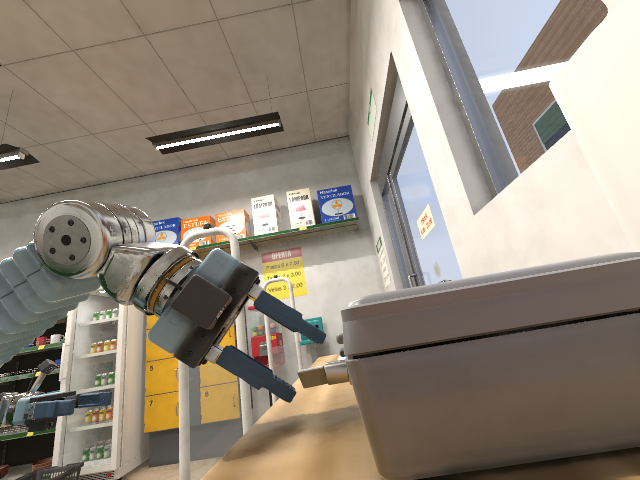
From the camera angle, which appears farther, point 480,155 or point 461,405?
point 480,155

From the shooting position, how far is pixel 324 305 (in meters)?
3.37

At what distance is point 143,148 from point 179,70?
1.35m

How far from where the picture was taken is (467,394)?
12.8 centimetres

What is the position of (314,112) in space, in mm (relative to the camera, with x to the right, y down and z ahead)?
(-67, -1551, 3509)

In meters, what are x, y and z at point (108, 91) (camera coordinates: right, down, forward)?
(-2.056, -1.444, 2.805)

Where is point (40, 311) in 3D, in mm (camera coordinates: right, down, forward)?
(-253, 65, 261)

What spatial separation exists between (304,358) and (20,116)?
3850 millimetres

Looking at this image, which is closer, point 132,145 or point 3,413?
point 3,413

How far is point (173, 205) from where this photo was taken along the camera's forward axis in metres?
3.94

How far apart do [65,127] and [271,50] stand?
241.6 centimetres

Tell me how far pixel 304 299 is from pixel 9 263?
3.23m

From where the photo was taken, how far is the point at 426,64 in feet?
4.03

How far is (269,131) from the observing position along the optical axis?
2841mm

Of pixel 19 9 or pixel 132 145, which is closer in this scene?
pixel 19 9

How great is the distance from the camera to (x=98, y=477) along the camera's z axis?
2529 millimetres

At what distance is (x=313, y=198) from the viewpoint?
149.17 inches

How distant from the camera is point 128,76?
2692 mm

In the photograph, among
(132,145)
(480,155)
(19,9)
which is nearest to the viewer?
(480,155)

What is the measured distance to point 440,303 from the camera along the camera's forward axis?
140 millimetres

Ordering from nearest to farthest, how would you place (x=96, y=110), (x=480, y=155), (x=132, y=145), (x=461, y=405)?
(x=461, y=405), (x=480, y=155), (x=96, y=110), (x=132, y=145)

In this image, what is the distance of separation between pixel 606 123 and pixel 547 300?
26.0 cm

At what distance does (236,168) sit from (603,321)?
13.900 ft
